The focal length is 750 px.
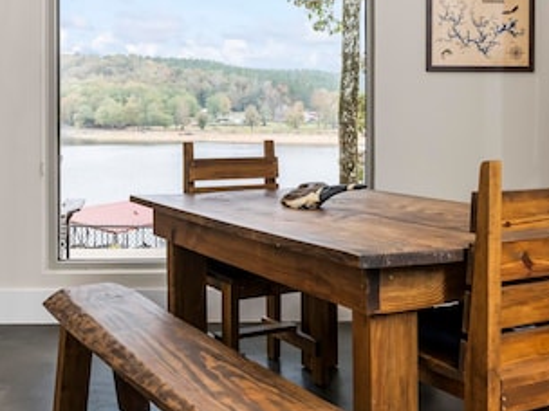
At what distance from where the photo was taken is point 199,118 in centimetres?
425

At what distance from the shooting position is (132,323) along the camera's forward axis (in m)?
2.36

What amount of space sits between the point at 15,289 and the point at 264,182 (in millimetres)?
1497

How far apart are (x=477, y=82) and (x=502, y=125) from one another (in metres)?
0.27

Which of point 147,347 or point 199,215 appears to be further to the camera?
point 199,215

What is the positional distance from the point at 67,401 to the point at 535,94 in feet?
9.17

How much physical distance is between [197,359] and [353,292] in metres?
0.48

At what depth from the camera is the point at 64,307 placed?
8.58 ft

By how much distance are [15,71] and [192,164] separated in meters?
1.25

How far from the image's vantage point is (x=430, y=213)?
97.4 inches

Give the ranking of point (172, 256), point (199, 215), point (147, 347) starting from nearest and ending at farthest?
point (147, 347), point (199, 215), point (172, 256)

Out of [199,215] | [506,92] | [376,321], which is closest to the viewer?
[376,321]

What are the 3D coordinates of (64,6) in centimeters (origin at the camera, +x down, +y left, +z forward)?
(-112, 118, 415)

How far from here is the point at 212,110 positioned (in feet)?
13.9

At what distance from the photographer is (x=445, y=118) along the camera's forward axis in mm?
4001

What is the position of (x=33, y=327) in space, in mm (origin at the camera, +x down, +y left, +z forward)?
(632, 1262, 4051)

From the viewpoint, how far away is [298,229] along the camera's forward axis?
2.14 metres

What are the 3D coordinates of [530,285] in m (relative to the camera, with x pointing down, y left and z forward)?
(0.19, -0.61, 1.80)

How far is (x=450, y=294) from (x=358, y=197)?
1.19 metres

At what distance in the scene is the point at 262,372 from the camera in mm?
1953

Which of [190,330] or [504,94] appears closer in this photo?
[190,330]

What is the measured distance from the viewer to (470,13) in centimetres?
391
